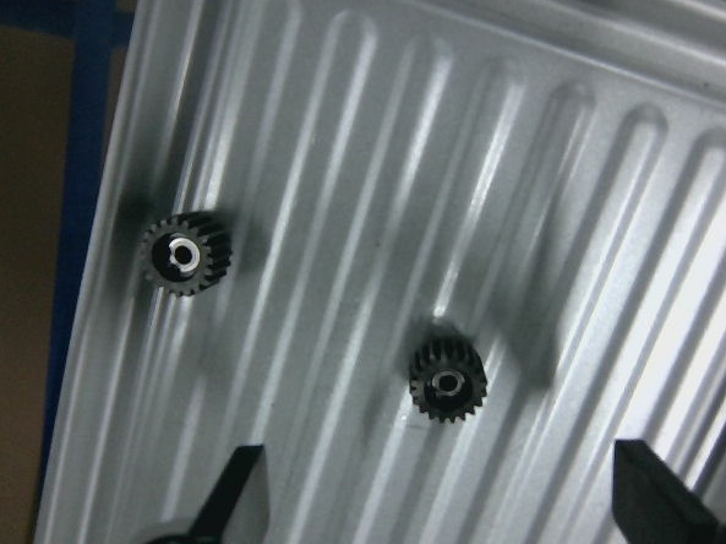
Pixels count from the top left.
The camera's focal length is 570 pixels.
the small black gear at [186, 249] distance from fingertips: 8.9 cm
